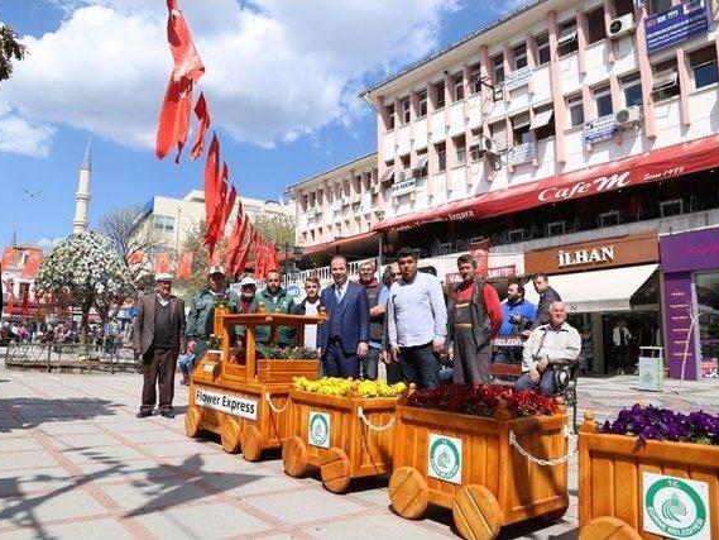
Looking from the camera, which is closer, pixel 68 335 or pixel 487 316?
pixel 487 316

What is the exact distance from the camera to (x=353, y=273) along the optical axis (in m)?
30.5

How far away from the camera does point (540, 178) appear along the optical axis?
2152 cm

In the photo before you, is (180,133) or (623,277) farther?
(623,277)

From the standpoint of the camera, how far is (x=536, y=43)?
2258cm

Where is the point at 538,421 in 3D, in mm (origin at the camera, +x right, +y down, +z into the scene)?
(1060, 897, 3494)

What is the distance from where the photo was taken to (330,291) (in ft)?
20.5

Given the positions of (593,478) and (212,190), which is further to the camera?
(212,190)

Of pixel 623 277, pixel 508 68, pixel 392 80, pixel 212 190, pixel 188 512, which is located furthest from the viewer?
pixel 392 80

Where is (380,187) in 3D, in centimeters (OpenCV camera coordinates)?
(106, -406, 2906)

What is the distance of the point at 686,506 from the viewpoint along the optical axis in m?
2.62

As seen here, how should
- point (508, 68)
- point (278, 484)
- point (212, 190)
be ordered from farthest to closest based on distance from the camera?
point (508, 68)
point (212, 190)
point (278, 484)

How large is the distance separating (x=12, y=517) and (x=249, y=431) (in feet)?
6.86

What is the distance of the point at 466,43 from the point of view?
24.3 meters

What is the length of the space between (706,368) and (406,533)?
51.3 feet

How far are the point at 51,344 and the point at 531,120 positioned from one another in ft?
57.9

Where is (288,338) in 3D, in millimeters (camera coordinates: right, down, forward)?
(-869, 837, 7169)

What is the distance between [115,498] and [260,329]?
3233 mm

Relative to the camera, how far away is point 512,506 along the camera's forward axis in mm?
3280

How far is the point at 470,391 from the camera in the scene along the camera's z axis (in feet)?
12.2

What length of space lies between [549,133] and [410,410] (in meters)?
20.0

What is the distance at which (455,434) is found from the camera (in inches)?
140

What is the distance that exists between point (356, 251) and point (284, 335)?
2687cm
